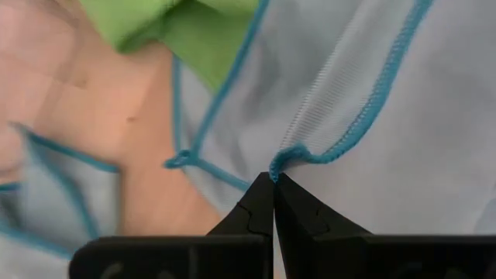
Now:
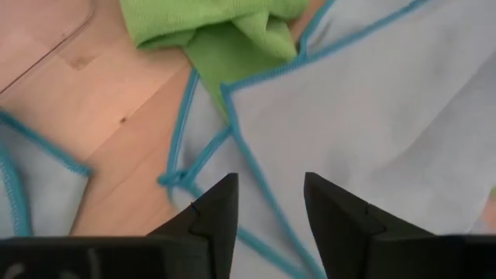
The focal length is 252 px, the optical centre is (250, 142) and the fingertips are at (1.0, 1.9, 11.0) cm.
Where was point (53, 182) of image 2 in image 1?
[94, 183]
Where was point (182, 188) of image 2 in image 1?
[192, 164]
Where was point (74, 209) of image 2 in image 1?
[117, 200]
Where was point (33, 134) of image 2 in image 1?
[69, 151]
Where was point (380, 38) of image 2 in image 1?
out of view
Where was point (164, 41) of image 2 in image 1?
[139, 38]
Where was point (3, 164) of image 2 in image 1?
[56, 178]
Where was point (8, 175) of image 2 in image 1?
[62, 185]
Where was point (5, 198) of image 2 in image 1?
[66, 203]
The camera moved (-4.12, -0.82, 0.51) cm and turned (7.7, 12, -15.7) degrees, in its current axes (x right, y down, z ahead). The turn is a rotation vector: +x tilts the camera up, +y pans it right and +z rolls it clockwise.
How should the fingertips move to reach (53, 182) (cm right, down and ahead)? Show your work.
Same point in image 1: (94, 183)
Lens distortion: small
Without the rotation = (94, 183) rotated by (-7.7, -12, 15.7) degrees = (-8, 168)
Disparity in x = -8 - 53 = -61 px
Pixels from centre = -8 - 250 = -258 px
Depth = (focal length * move right - pixels from centre * move ahead) / disparity = (252 * (-4.12) - (-258) * 0.51) / (-61) = (-1038.24 - (-131.58)) / (-61) = -906.66 / (-61) = 14.9 cm
Right of the camera: about -11.8 cm
Down from the camera: about 2.4 cm
Offset = (right, down, depth) - fingertips = (-11.8, 2.4, 14.9) - (1.0, 1.9, 11.0) = (-12.8, 0.5, 3.9) cm
Between the fingers? no
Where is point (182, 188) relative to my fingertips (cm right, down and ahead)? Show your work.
Same point in image 1: (192, 164)
Lens distortion: small
Without the rotation = (192, 164) rotated by (-7.7, -12, 15.7) degrees = (123, 176)
Disparity in x = 123 - 182 = -59 px
Pixels from centre = 123 - 250 = -127 px
Depth = (focal length * move right - pixels from centre * move ahead) / disparity = (252 * (-4.12) - (-127) * 0.51) / (-59) = (-1038.24 - (-64.77)) / (-59) = -973.47 / (-59) = 16.5 cm
Right of the camera = (x - centre x) * depth / focal length = (182 - 250) * 16.5 / 252 = -4.5 cm
Down from the camera = (y - centre y) * depth / focal length = (188 - 142) * 16.5 / 252 = 3.0 cm
Offset = (right, down, depth) - fingertips = (-4.5, 3.0, 16.5) - (1.0, 1.9, 11.0) = (-5.5, 1.1, 5.5) cm
Between the fingers? no
